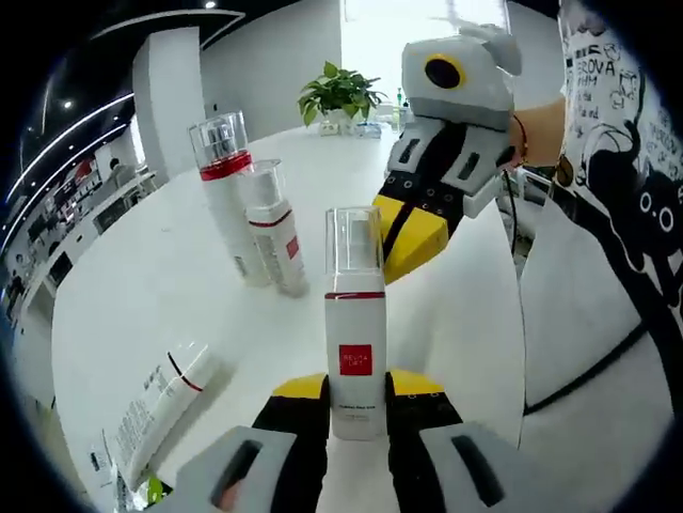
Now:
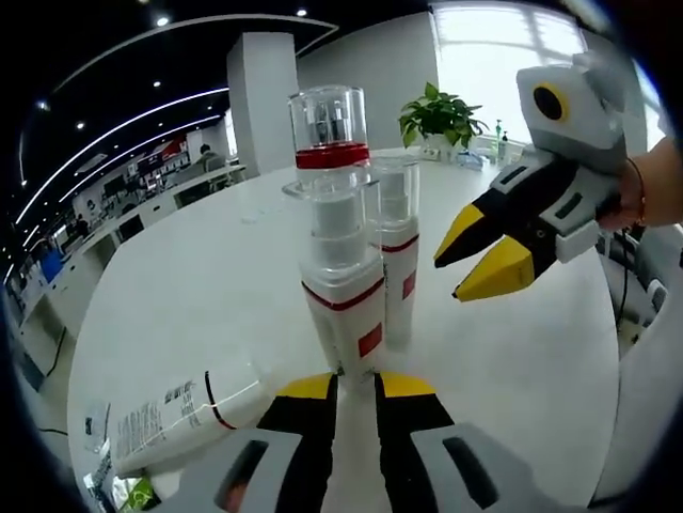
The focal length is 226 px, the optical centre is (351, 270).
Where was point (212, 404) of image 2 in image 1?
[180, 375]
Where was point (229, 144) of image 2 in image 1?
[137, 152]
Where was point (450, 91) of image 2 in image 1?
[353, 65]
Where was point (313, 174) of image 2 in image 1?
[212, 184]
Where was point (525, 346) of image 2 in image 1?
[410, 279]
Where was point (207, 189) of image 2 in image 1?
[122, 206]
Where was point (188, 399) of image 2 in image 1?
[161, 377]
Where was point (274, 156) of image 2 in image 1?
[181, 158]
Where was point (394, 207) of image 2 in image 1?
[265, 196]
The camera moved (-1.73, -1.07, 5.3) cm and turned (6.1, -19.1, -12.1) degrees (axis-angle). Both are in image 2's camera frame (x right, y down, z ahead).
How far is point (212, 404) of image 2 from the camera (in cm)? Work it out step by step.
In image 1: (180, 375)
Lens distortion: too large to triangulate
Depth ~ 9.4 cm
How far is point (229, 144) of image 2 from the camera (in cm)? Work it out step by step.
In image 1: (137, 152)
Lens distortion: too large to triangulate
Depth ~ 388.2 cm
